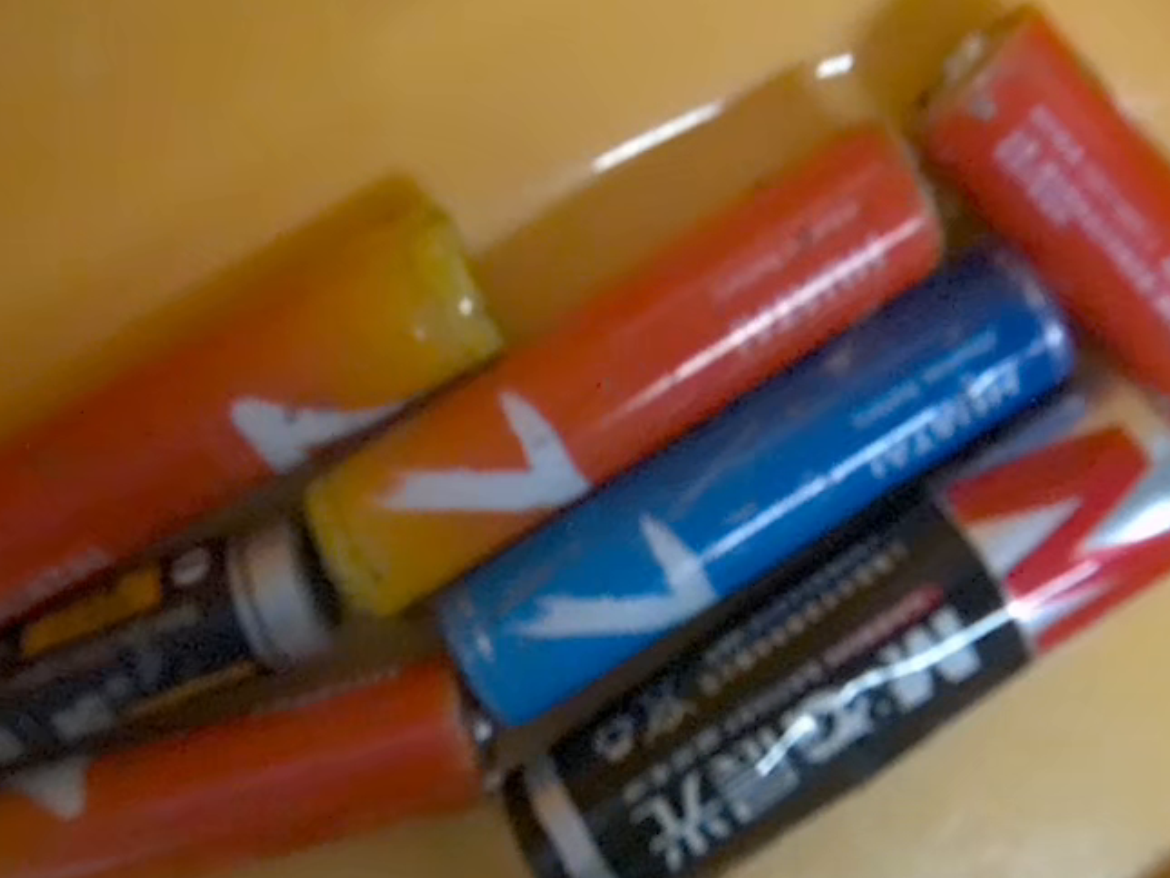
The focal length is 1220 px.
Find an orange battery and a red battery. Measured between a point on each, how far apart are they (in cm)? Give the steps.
Orange battery: pixel (826, 245), depth ≈ 7.4 cm
Red battery: pixel (354, 759), depth ≈ 8.0 cm
Gap across the image ≈ 4.2 cm
Depth gap = 8.0 − 7.4 = 0.6 cm
Total distance = √(gap across the image² + depth gap²) = √(4.2² + 0.6²) = 4.2 cm
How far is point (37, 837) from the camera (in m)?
0.082
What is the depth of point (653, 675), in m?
0.081
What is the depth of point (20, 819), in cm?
8.2
